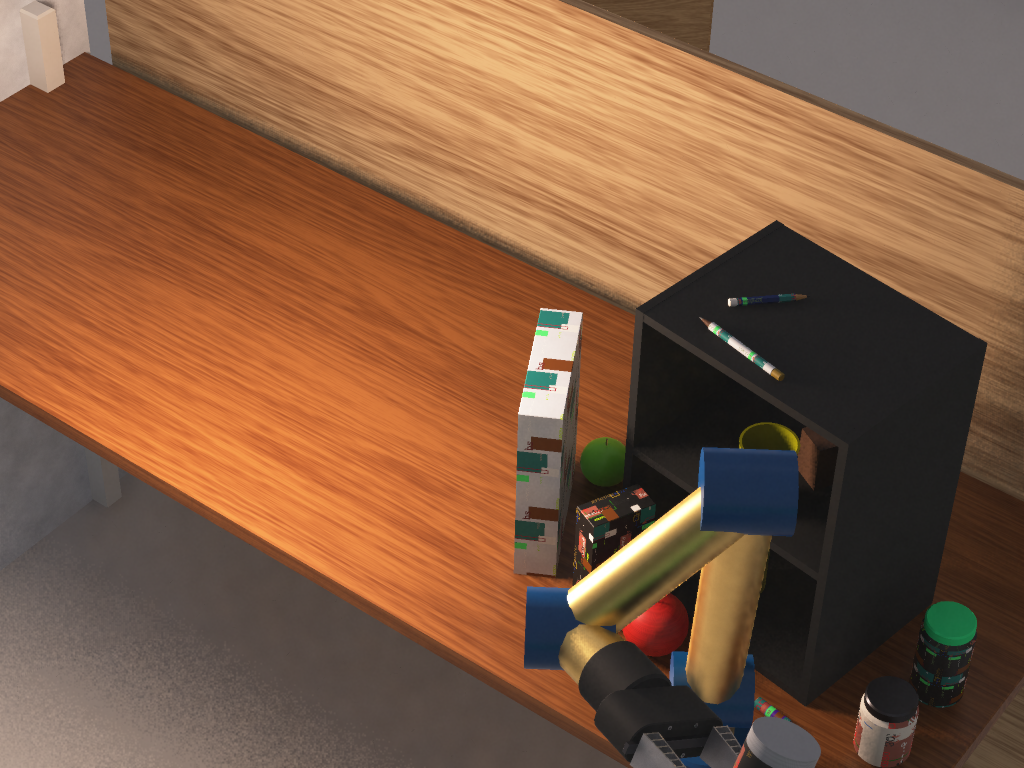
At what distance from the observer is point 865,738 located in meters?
2.537

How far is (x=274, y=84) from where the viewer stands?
3524mm

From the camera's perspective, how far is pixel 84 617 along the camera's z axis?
3989 millimetres

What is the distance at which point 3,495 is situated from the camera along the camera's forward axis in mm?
3986

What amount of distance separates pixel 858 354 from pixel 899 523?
0.743 feet

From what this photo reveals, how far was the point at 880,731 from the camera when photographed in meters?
2.513

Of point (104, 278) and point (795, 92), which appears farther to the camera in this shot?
point (104, 278)

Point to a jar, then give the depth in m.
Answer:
(943, 654), 2.562 m

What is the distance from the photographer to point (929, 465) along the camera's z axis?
8.303 ft

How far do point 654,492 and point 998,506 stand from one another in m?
0.489

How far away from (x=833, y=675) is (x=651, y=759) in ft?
2.063

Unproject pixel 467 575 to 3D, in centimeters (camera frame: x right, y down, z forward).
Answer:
(-5.6, 24.2, 277.8)

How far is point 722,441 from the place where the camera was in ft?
8.697

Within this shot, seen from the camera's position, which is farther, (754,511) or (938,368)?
(938,368)

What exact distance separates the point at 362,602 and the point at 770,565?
1.700 feet

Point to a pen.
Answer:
(744,350)

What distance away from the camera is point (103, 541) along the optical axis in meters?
4.135

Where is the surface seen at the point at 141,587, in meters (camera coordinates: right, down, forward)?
(-0.683, 0.375, 4.048)

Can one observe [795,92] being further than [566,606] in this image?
Yes
